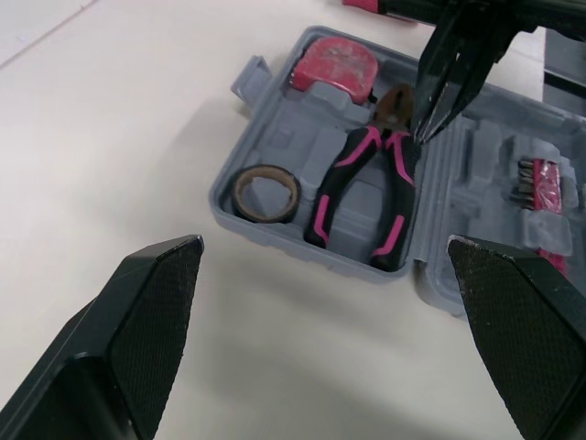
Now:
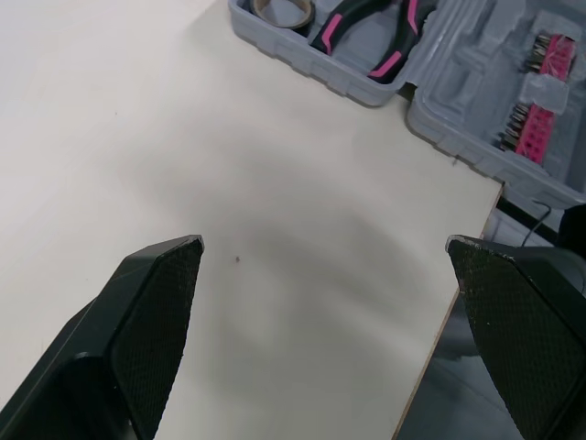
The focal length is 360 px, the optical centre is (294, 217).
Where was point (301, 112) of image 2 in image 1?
[309, 314]
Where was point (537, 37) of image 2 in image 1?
[520, 162]
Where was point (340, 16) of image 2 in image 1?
[327, 198]
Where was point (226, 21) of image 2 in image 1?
[208, 215]
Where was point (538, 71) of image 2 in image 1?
[534, 206]
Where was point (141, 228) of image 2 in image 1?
out of view
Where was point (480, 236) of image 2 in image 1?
hidden
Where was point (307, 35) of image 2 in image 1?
[296, 215]
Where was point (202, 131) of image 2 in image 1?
[207, 369]
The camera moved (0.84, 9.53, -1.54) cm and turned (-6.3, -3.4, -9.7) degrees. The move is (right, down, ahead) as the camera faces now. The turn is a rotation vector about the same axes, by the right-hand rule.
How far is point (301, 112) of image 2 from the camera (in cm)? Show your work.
Match in image 1: (309, 314)
Lens distortion: small
With the camera's turn undone = (309, 314) rotated by (6.3, 3.4, 9.7) degrees = (317, 276)
Shift in y = 276 - 112 = 164 px
Pixels from centre = 276 - 217 = 59 px
Depth = (focal length * move down - pixels from centre * move ahead) / shift = (360 * 9.53 - 59 * (-1.54)) / 164 = (3430.8 - (-90.86)) / 164 = 3521.66 / 164 = 21.5 cm
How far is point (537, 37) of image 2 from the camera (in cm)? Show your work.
Match in image 1: (520, 162)
Lens distortion: small
With the camera's turn undone = (520, 162) rotated by (6.3, 3.4, 9.7) degrees = (565, 161)
Shift in y = 161 - 37 = 124 px
Pixels from centre = 161 - 217 = -56 px
Depth = (focal length * move down - pixels from centre * move ahead) / shift = (360 * 9.53 - (-56) * (-1.54)) / 124 = (3430.8 - 86.24) / 124 = 3344.56 / 124 = 27.0 cm
